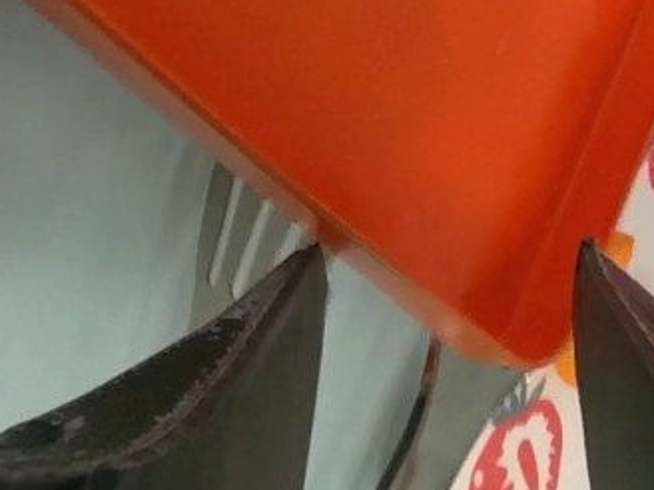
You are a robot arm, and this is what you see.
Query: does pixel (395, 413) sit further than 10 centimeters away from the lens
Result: yes
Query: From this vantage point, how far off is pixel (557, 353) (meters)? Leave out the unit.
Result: 0.209
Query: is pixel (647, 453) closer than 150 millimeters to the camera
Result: yes
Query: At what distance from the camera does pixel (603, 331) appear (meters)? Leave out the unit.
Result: 0.114
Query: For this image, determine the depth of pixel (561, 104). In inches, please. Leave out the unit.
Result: 8.6
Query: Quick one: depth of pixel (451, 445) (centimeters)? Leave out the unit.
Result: 24.2
